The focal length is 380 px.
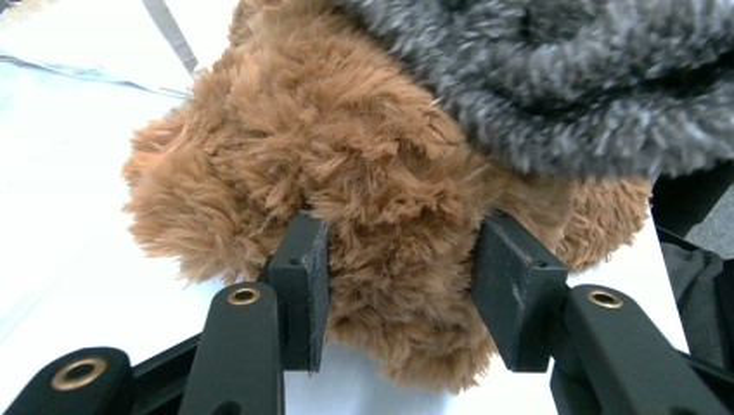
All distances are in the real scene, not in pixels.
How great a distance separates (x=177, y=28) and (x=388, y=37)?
0.181 meters

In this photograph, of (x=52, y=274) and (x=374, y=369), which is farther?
(x=52, y=274)

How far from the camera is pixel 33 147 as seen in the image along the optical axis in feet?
0.787

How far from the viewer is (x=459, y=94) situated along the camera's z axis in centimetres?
8.8

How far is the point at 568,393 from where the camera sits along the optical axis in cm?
6.6

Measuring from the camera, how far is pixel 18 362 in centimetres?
16.3

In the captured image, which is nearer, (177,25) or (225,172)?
(225,172)

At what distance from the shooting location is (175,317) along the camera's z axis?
175mm

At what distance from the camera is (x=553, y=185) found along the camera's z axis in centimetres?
9.0

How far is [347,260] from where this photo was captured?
87 millimetres

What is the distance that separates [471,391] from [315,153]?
0.413 ft

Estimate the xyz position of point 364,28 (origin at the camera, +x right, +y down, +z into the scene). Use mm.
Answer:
(-1, -41, 86)

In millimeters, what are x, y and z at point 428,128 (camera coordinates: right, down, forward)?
(13, -16, 78)

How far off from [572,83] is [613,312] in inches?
1.64

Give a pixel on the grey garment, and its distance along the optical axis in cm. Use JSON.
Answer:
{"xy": [561, 78], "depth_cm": 7.1}

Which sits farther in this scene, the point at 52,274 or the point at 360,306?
the point at 52,274

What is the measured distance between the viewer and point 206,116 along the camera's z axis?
9.5cm
